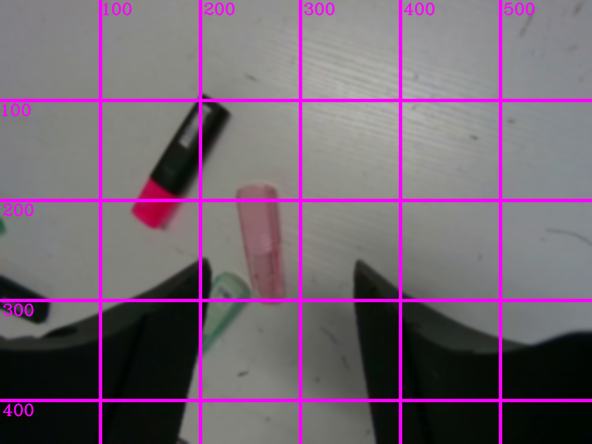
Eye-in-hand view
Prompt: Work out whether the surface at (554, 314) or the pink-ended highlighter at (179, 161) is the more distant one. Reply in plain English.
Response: The pink-ended highlighter at (179, 161) is the more distant one.

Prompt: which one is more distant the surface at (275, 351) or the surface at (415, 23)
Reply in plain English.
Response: The surface at (275, 351), I'd say.

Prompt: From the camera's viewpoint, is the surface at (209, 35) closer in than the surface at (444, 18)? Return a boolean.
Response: false

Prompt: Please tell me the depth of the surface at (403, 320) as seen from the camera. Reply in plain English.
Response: Roughly 86 mm from the viewpoint.

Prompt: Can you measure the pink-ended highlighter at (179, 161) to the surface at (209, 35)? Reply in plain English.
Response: Looks like 93 mm.

